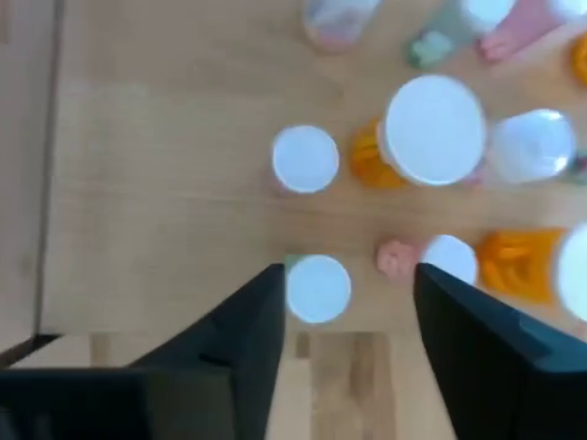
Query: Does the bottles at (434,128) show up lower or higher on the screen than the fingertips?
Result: higher
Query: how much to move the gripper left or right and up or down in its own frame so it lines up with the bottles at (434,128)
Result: right: 33 mm, then up: 35 mm
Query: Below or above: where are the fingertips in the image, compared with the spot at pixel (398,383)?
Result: above
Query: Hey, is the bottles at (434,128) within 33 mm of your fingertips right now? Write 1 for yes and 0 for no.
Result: 0
